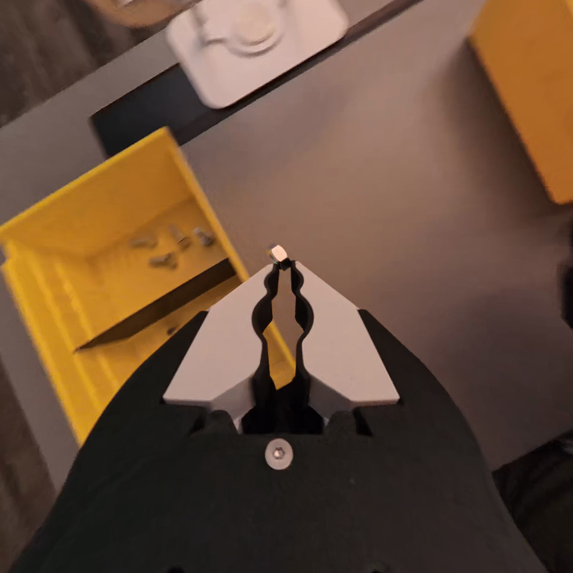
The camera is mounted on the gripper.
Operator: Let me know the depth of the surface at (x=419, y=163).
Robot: The depth is 324 millimetres.
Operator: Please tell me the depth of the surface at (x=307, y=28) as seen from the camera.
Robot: The depth is 345 millimetres.
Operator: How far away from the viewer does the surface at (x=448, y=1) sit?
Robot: It's about 335 millimetres away.
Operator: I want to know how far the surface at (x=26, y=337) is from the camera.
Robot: 346 millimetres.
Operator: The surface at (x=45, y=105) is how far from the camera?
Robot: Roughly 373 millimetres from the viewpoint.
